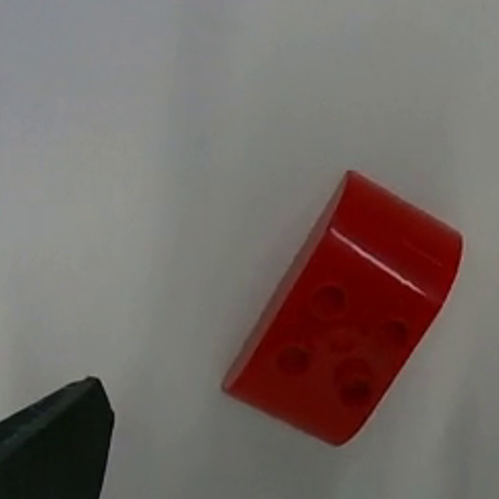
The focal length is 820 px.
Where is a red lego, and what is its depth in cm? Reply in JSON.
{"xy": [369, 281], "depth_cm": 17.6}
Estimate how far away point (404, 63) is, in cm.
18.1
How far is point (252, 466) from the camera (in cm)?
21.4
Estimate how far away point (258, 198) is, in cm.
19.0
